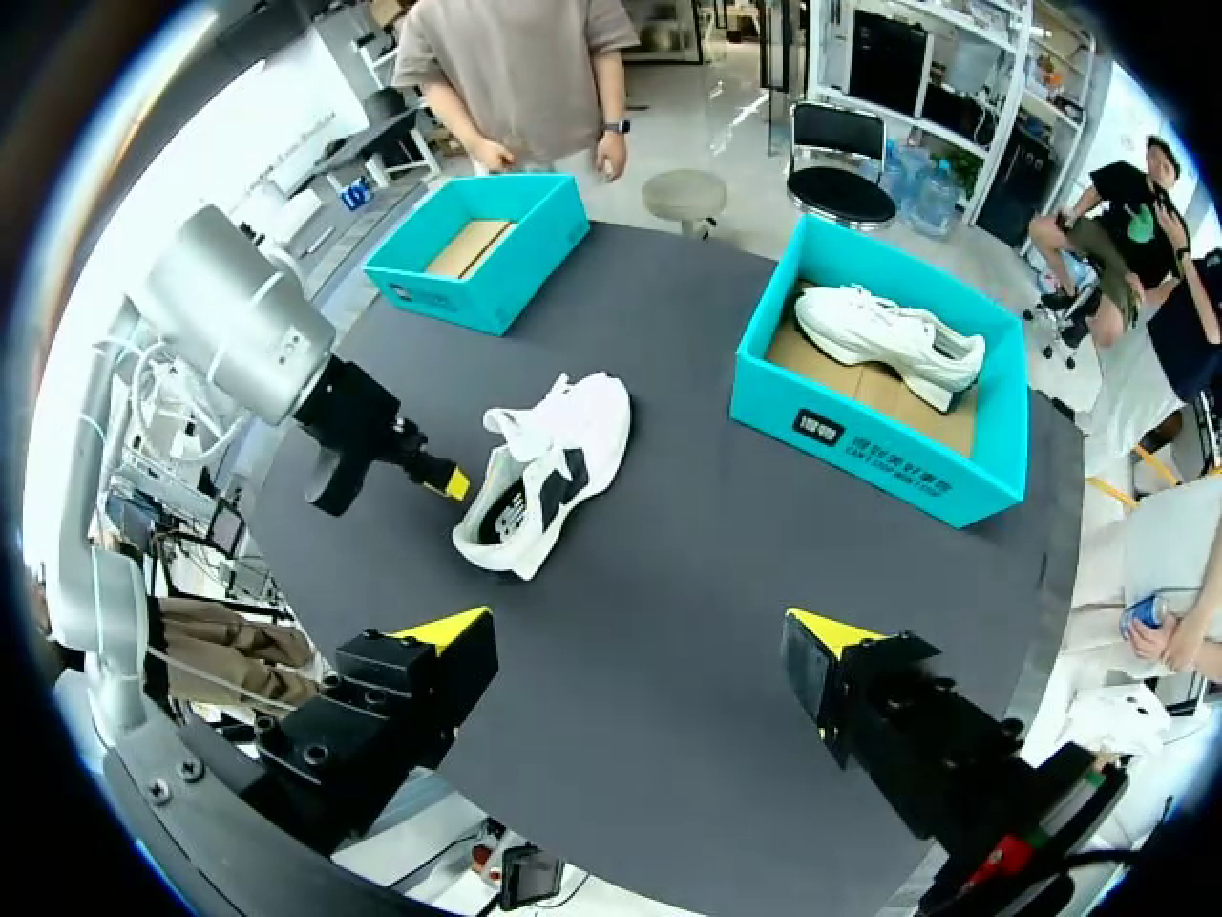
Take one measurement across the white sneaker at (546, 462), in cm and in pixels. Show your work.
Physical size ≈ 24.3 cm
Edge pixels: (517, 573), (568, 383)
Size in pixels = √((568 − 517)² + (573 − 383)²) = 197 px
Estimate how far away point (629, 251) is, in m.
0.657
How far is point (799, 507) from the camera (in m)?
0.468
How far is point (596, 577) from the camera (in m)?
0.478
